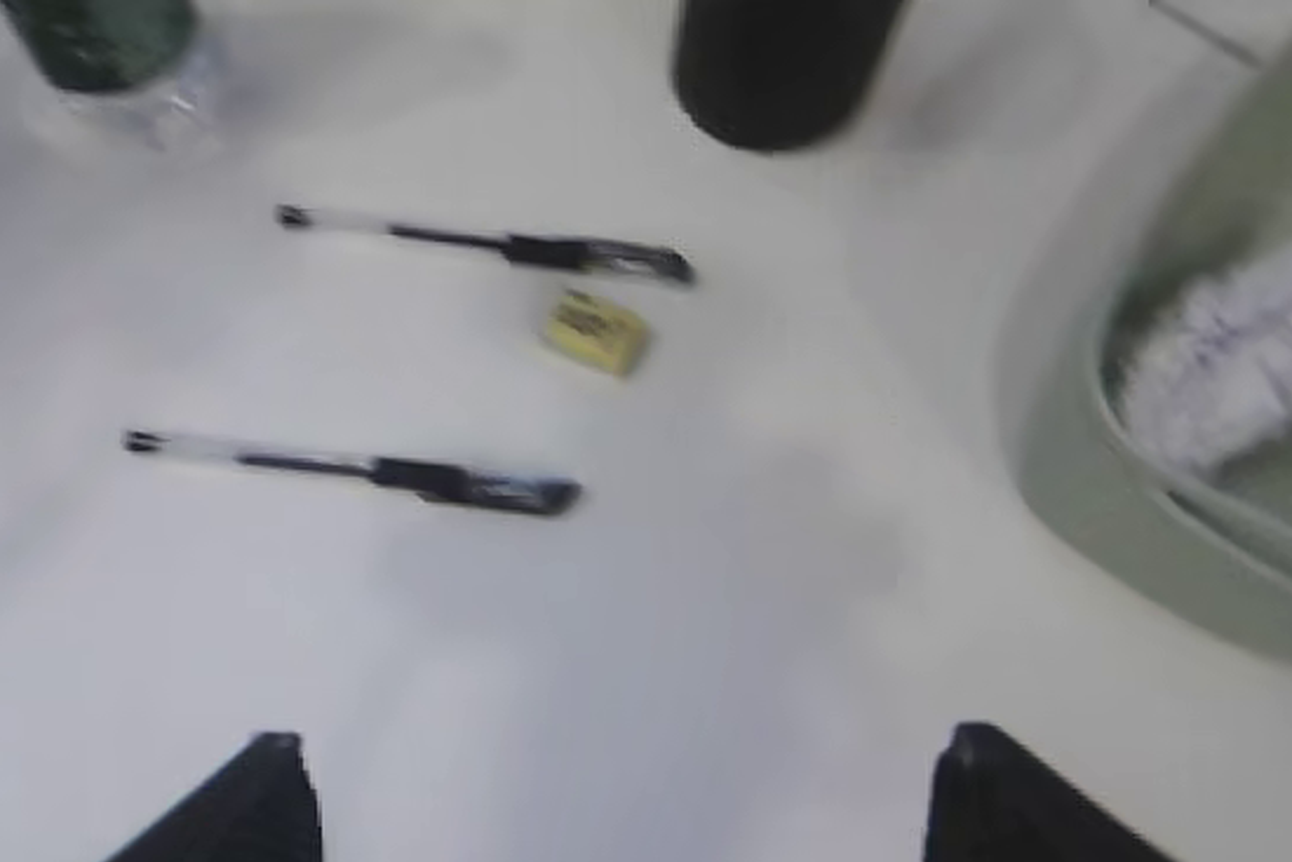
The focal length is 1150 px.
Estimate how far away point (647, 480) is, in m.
0.40
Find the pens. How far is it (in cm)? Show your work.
Pixel: (351, 466)
Edge pixels: (122, 443), (577, 501)
Span in pixels = √((577 - 122)² + (501 - 443)²) = 459 px
Physical span ≈ 15.5 cm
Distance from the camera = focal length · physical span / span in pixels = 1150 · 15.5 / 459 = 38.8 cm
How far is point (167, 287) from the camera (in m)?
0.42
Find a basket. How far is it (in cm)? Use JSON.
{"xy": [1187, 506], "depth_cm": 30.8}
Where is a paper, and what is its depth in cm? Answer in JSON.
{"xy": [1260, 355], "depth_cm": 36.4}
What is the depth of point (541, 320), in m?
0.41
